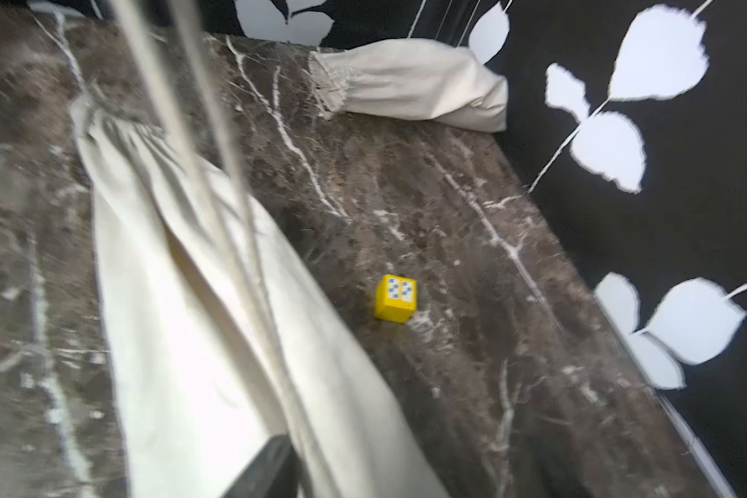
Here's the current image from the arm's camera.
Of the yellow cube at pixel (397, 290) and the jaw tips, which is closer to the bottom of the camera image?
the jaw tips

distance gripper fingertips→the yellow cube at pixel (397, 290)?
23.3cm

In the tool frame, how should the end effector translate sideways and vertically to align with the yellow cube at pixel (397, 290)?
0.6cm to the left and 9.9cm down

